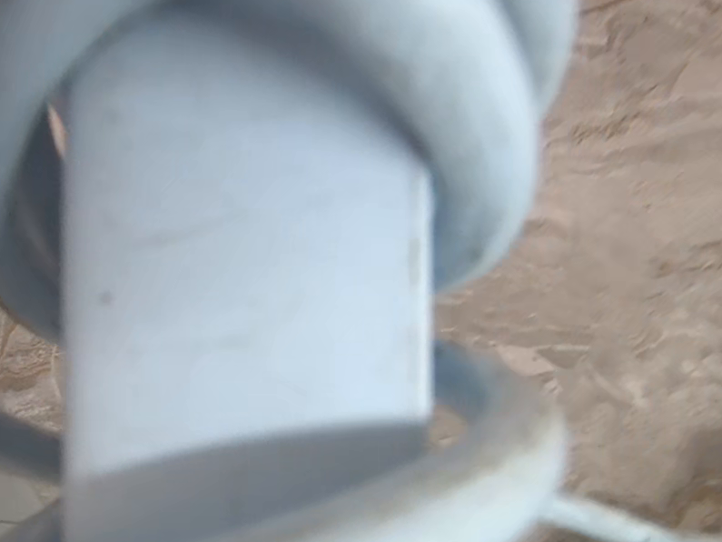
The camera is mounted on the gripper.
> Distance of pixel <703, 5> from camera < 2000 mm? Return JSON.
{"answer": true}
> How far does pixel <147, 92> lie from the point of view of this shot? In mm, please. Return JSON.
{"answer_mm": 54}
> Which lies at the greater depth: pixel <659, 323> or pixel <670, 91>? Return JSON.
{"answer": "pixel <670, 91>"}
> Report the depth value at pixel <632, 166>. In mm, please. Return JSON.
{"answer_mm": 509}
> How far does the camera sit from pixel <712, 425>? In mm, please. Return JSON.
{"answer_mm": 401}
